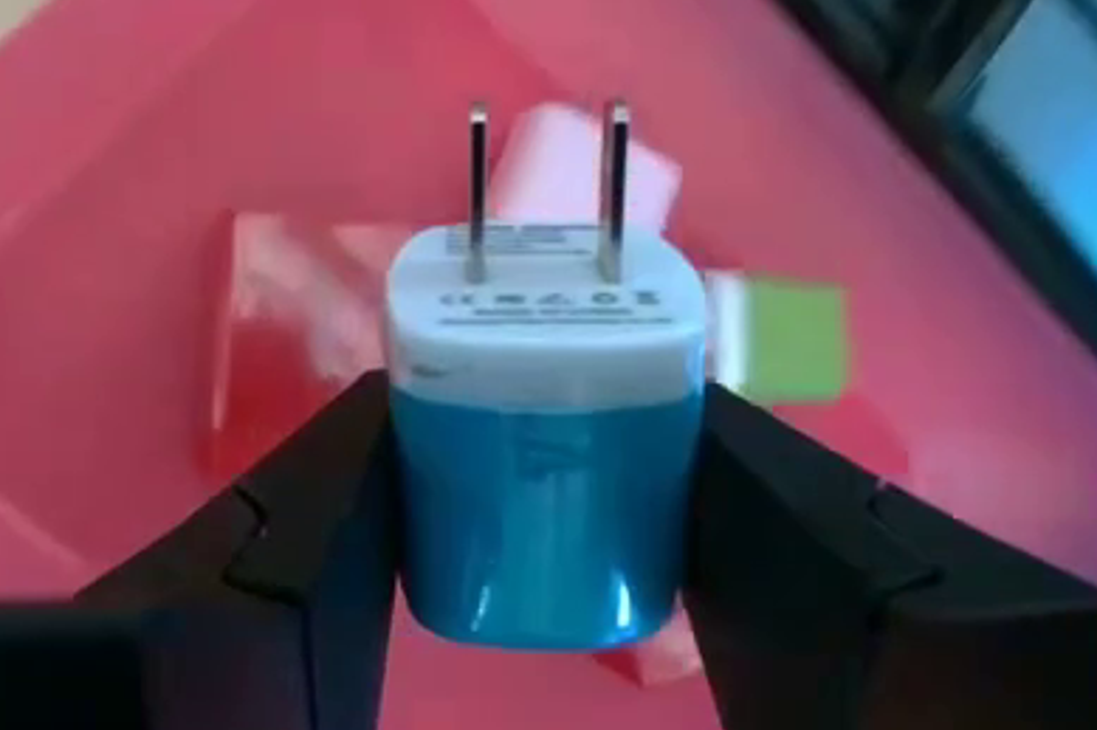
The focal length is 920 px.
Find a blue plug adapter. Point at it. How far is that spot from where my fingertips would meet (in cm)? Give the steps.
Where the fingertips would meet: pixel (542, 413), depth ≈ 10.9 cm
Blue plug adapter: pixel (548, 314), depth ≈ 8.5 cm
Ahead = object depth − fingertip depth = 8.5 − 10.9 = -2.4 cm
Right of the fingertips ≈ -0.2 cm
Down from the fingertips ≈ -1.3 cm
Straight-line distance = √(ahead² + right² + down²) = √((-2.4)² + (-0.2)² + (-1.3)²) = 2.7 cm
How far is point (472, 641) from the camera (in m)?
0.09
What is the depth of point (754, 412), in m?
0.09
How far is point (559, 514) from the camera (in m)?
0.08
